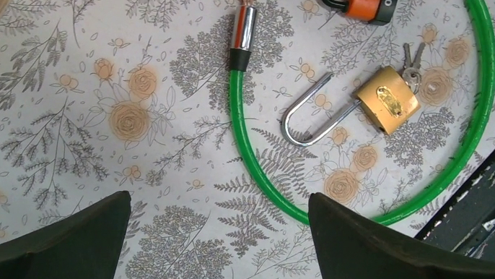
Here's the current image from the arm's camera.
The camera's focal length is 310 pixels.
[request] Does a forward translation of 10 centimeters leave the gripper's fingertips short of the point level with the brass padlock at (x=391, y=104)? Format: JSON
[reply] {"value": true}
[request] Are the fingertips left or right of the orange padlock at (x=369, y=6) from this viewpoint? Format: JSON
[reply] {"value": "left"}
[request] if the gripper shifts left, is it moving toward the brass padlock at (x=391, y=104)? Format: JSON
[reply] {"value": false}
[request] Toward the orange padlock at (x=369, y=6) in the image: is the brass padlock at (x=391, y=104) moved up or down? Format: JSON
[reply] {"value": "up"}
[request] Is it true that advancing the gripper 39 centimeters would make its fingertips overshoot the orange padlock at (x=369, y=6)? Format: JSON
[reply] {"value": true}
